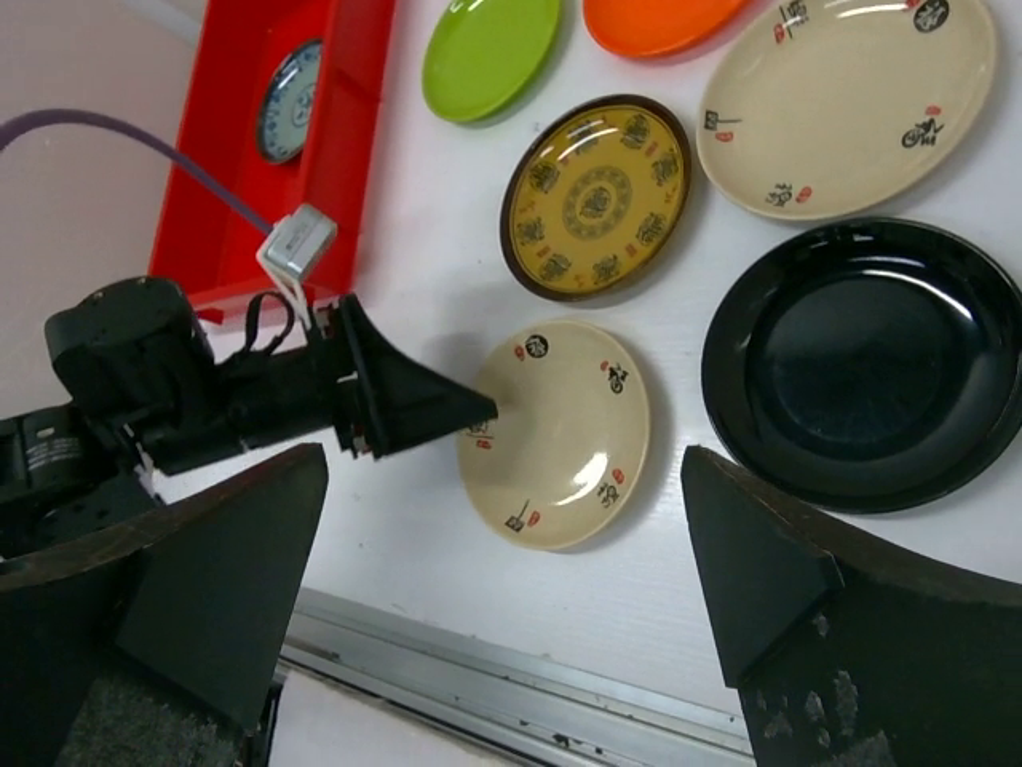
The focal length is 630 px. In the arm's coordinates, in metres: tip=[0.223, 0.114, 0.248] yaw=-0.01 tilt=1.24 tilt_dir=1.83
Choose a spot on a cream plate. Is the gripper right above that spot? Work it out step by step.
Cream plate: at (835, 103)
Where the gripper would land: (786, 514)
Error right in the image ≈ 0.052 m
Error up in the image ≈ 0.229 m
Image right, in the arm's axes = (cos(yaw), sin(yaw)) = (cos(-0.01), sin(-0.01)) = (1.000, -0.010)
Image up, in the arm's axes = (-sin(yaw), cos(yaw)) = (0.010, 1.000)
Move = error right * image right + error up * image up = 0.052 * (1.000, -0.010) + 0.229 * (0.010, 1.000) = (0.054, 0.228) m
Target = tip + move = (0.223, 0.114) + (0.054, 0.228) = (0.277, 0.342) m
Length of the move = sqrt(0.054^2 + 0.228^2) = 0.234 m
Lined up (within 0.02 m)? 0.234 >= 0.02, so no
